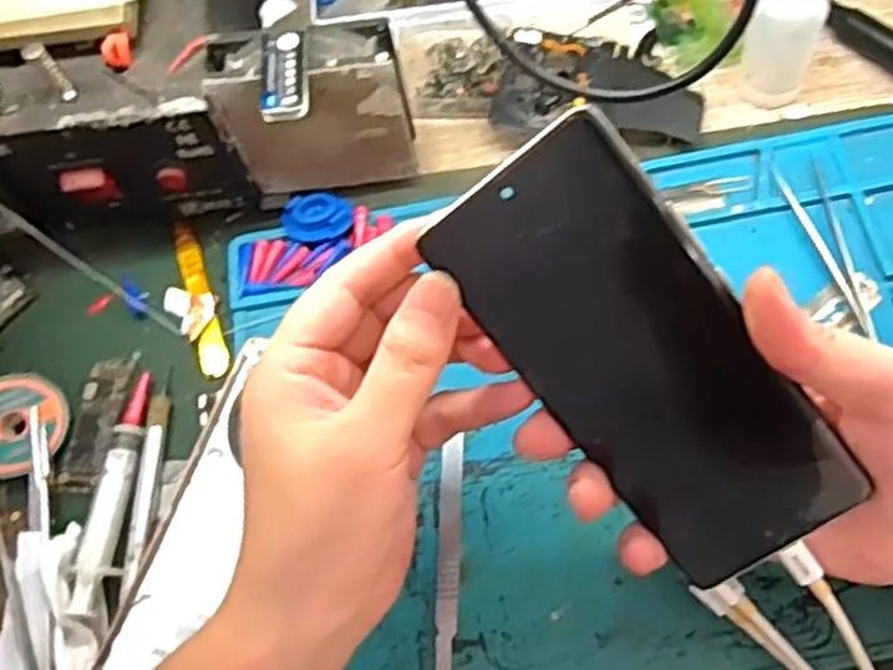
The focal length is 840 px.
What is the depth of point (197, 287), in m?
0.406
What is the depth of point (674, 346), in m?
0.277
